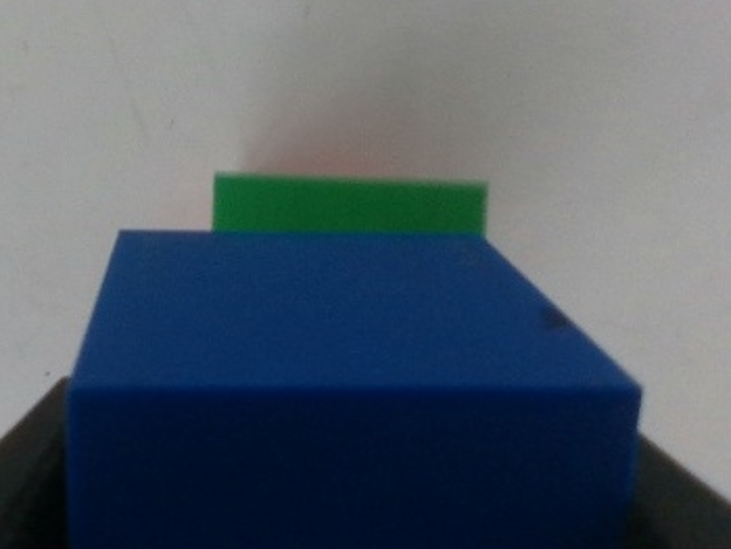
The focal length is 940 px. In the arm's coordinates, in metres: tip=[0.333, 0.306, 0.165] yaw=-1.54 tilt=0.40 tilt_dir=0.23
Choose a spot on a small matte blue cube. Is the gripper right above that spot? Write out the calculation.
Small matte blue cube: at (354, 416)
Where the gripper would land: (312, 460)
Gap right in the image ≈ 0.004 m
Gap up in the image ≈ 0.009 m
Image right, in the arm's axes = (cos(yaw), sin(yaw)) = (cos(-1.54), sin(-1.54)) = (0.031, -1.000)
Image up, in the arm's axes = (-sin(yaw), cos(yaw)) = (1.000, 0.031)
Move = gap right · image right + gap up · image up = 0.004 · (0.031, -1.000) + 0.009 · (1.000, 0.031) = (0.009, -0.004) m
New position = tip + move = (0.333, 0.306) + (0.009, -0.004) = (0.342, 0.302) m
Length of the move = √(0.009² + (-0.004)²) = 0.010 m
Lined up (within 0.02 m)? 0.010 < 0.02, so yes
